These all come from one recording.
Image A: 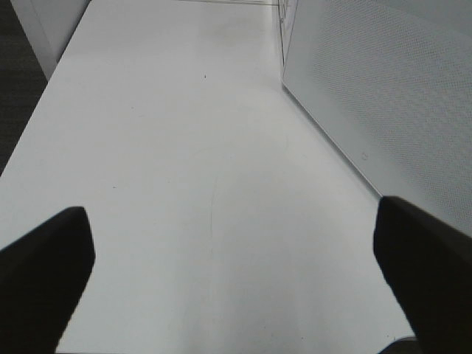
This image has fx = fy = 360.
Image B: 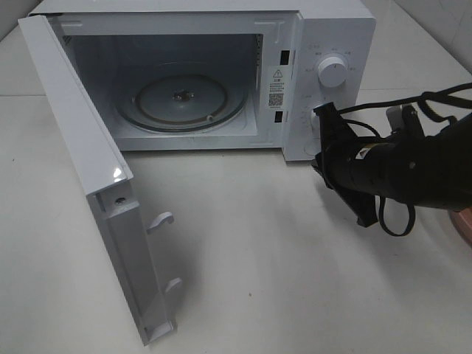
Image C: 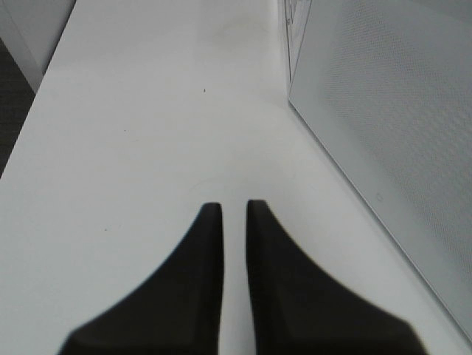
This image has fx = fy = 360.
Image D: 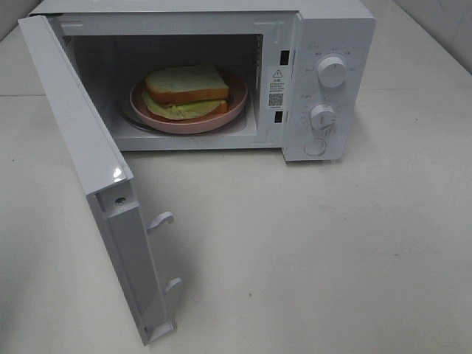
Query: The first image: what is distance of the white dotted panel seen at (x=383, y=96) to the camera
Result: 0.374 m
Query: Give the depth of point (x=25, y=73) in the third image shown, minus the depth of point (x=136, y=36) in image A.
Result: -0.094 m
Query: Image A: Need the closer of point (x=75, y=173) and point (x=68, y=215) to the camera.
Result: point (x=68, y=215)
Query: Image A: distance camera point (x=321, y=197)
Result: 0.442 m
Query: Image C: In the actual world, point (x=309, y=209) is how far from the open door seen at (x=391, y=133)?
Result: 0.131 m
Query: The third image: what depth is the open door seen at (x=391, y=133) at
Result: 0.344 m
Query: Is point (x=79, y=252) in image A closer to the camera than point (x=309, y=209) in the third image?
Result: yes
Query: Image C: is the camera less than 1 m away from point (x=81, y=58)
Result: yes
